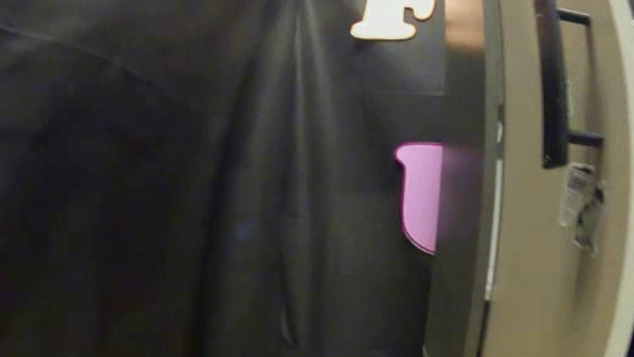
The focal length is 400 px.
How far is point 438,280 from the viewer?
622 mm

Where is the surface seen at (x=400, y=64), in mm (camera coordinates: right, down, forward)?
(192, -314, 892)

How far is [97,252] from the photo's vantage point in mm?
392

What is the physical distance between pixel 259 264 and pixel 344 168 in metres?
0.317

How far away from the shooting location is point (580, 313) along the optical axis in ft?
0.611

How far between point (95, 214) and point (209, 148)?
12.17 inches

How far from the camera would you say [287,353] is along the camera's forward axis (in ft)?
3.009

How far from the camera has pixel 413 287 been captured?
869mm

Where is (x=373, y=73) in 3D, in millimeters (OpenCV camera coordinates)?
(129, -289, 908)

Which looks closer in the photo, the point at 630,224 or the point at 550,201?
the point at 630,224

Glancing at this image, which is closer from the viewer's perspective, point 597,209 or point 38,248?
point 597,209

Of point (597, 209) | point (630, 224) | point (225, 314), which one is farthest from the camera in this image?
point (225, 314)

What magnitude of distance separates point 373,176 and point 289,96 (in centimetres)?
31.2

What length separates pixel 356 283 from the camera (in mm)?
898

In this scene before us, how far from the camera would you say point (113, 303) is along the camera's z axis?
41.5cm

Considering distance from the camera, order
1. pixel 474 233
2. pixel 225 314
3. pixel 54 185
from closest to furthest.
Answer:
pixel 54 185
pixel 474 233
pixel 225 314

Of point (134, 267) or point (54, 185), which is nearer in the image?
point (54, 185)

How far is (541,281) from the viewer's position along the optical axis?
25.7 centimetres

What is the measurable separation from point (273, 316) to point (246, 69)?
2.115 feet

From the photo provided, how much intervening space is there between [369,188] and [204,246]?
40.8 cm

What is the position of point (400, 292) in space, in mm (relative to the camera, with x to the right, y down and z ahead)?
(195, 304, 875)

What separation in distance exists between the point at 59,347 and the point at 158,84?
38.1cm

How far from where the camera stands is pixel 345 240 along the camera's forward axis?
2.984ft
